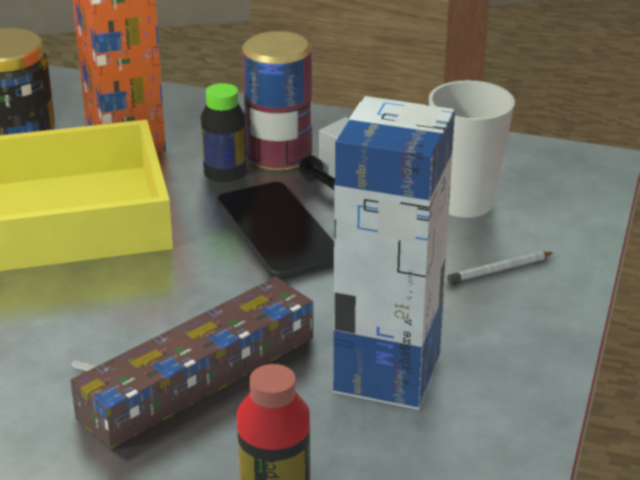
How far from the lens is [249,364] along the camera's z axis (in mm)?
1051

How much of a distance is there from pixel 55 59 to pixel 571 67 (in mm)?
1406

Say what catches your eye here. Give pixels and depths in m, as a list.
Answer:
- pencil (497,266): 1.171 m
- cup (475,142): 1.197 m

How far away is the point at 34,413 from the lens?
101.7 centimetres

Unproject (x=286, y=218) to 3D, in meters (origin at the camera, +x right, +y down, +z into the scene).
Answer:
(-0.031, -0.020, 1.233)

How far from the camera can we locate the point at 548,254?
1189 millimetres

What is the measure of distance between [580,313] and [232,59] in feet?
8.77

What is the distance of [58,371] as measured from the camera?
41.71 inches

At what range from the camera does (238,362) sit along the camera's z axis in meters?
1.04

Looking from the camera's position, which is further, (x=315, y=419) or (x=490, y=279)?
(x=490, y=279)

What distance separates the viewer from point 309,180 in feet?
4.27

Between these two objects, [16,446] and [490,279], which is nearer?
[16,446]

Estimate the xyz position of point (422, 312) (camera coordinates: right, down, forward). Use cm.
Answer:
(7.4, 5.2, 97.1)

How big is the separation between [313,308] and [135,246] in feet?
0.58

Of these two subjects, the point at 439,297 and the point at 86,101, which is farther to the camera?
the point at 86,101

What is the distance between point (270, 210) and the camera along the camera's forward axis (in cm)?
124.5

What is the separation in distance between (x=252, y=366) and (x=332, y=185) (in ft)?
0.89

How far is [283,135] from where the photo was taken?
4.254 feet
